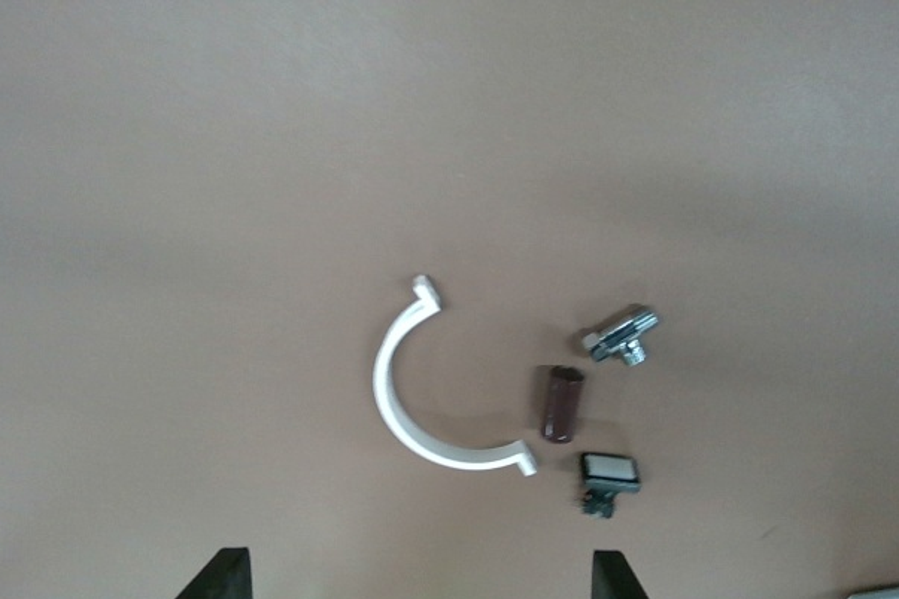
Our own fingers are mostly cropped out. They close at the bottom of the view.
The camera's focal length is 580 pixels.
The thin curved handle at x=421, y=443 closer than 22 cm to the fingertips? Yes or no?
No
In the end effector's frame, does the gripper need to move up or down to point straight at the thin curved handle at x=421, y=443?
Down
